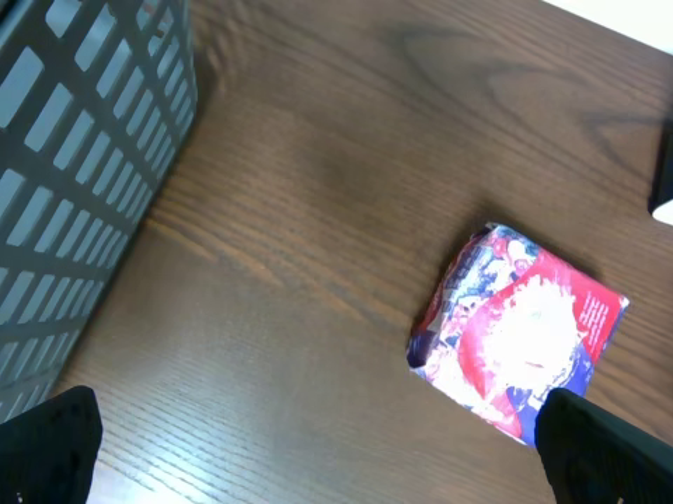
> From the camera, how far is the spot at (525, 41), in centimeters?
44.2
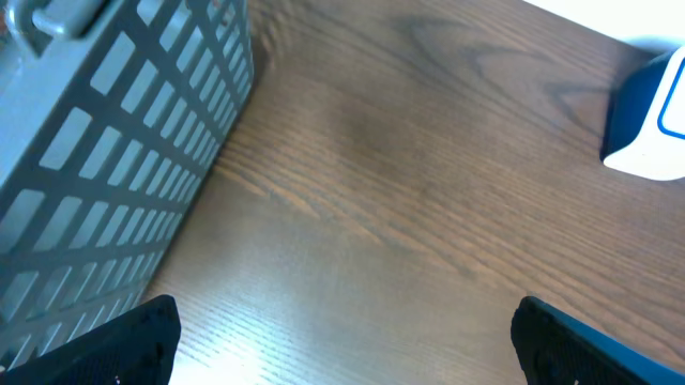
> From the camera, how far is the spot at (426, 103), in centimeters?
40.8
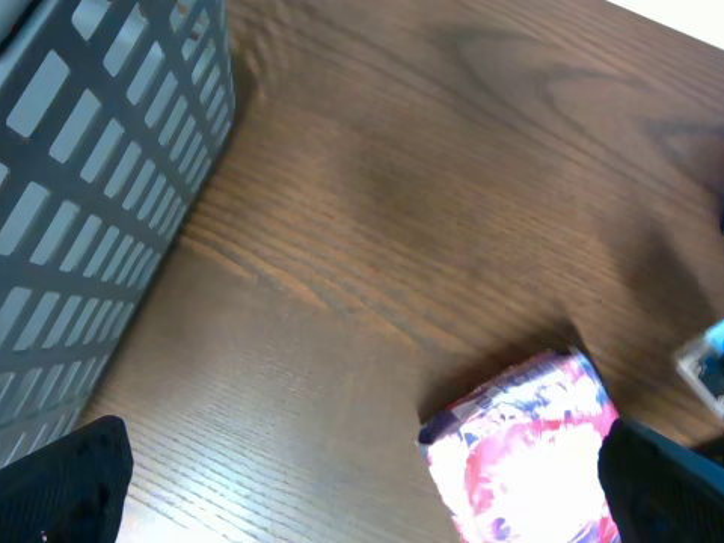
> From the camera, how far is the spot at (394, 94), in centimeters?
41.3
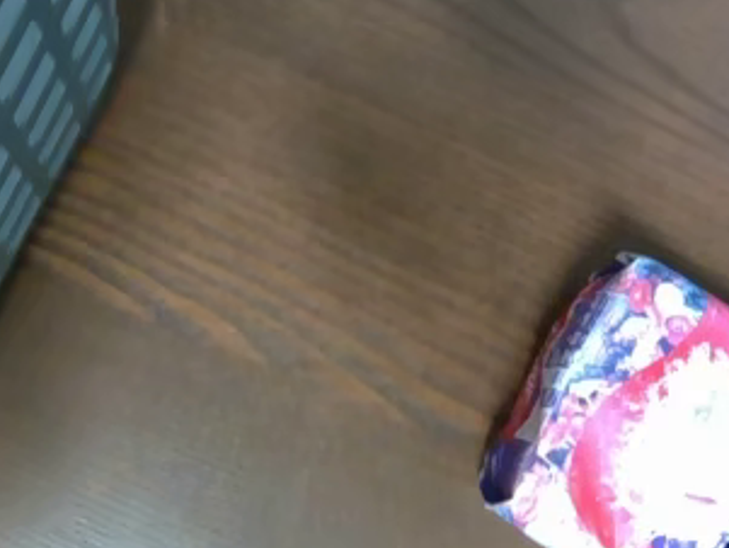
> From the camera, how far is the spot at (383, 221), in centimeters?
39.8
